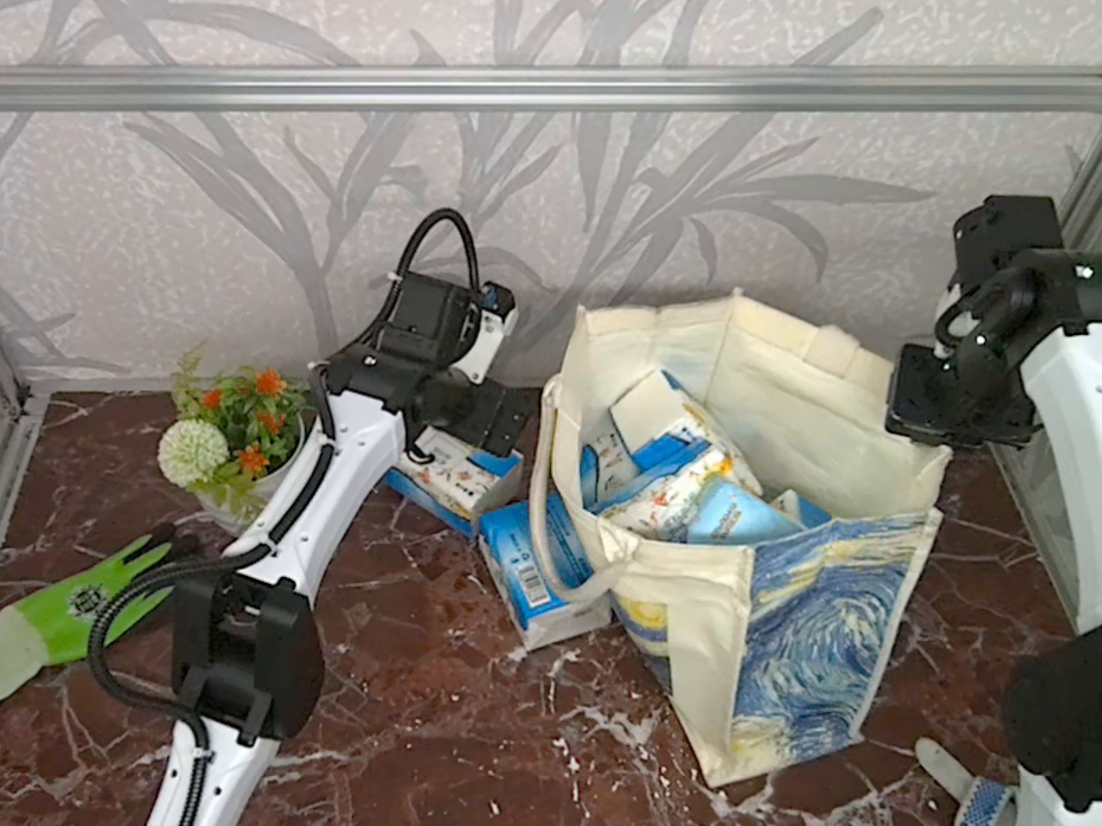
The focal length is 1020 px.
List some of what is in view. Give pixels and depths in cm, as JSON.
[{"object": "blue dotted white glove", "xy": [962, 786], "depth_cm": 90.5}]
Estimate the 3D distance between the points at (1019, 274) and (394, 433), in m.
0.43
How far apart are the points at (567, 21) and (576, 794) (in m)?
0.70
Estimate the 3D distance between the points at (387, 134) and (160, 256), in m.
0.30
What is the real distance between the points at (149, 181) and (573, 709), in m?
0.68
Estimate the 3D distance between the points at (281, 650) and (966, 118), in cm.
84.4
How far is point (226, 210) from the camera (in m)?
1.09
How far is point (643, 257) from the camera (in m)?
1.15
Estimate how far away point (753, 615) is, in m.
0.78
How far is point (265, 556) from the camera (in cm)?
69.6
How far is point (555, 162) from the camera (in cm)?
105.1
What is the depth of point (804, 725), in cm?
92.0
